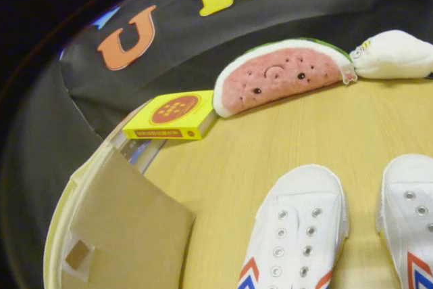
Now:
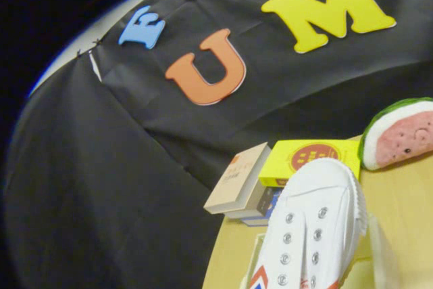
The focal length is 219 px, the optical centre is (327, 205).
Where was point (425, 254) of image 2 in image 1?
[216, 214]
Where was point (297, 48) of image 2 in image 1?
[202, 12]
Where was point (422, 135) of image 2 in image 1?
[275, 72]
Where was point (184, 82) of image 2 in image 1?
[107, 53]
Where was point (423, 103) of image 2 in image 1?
[290, 42]
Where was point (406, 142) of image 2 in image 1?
[254, 81]
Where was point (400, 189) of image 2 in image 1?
[236, 137]
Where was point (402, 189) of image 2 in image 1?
[238, 137]
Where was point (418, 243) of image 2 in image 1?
[216, 199]
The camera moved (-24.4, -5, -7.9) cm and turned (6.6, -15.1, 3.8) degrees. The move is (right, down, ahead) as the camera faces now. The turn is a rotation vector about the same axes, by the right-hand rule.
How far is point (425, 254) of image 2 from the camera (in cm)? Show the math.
Match in image 1: (216, 214)
Lens distortion: too large to triangulate
Depth by eye ≈ 35.3 cm
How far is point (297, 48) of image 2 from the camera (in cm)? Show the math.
Match in image 1: (202, 12)
Lens distortion: too large to triangulate
Depth by eye ≈ 52.4 cm
